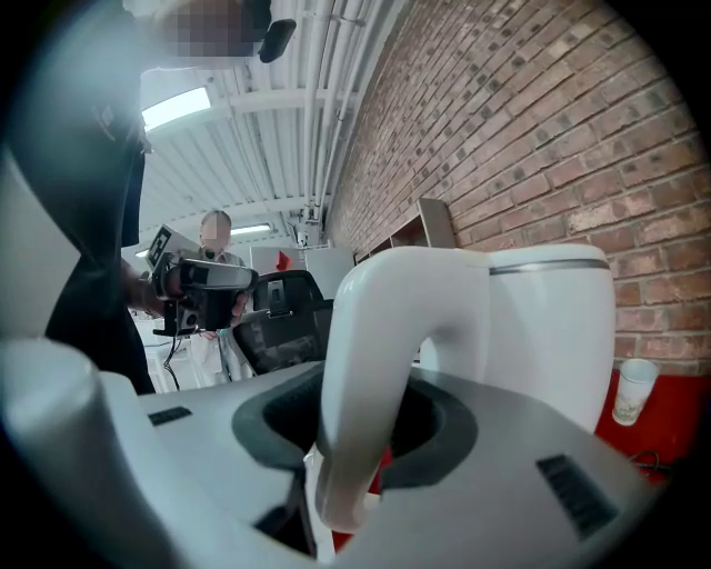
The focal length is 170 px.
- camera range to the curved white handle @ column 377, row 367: 5.8 centimetres.
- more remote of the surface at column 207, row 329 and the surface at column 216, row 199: The surface at column 216, row 199.
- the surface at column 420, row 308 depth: 6.5 centimetres.
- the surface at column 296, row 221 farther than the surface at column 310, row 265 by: 174.4 centimetres.
